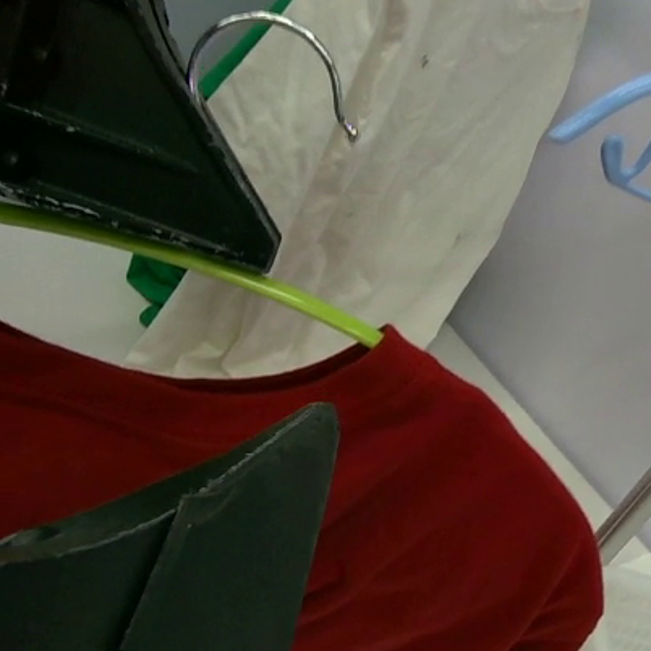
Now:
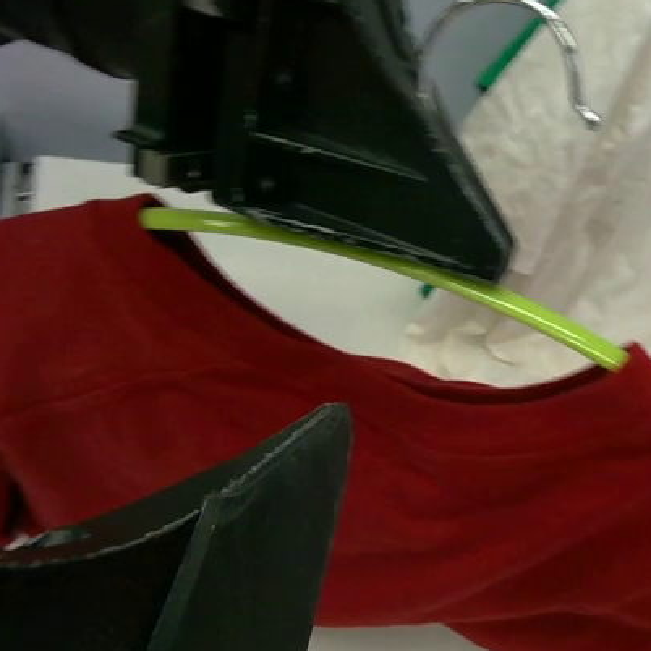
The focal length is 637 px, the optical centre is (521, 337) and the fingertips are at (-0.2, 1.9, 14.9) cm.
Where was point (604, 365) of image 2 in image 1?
[364, 343]
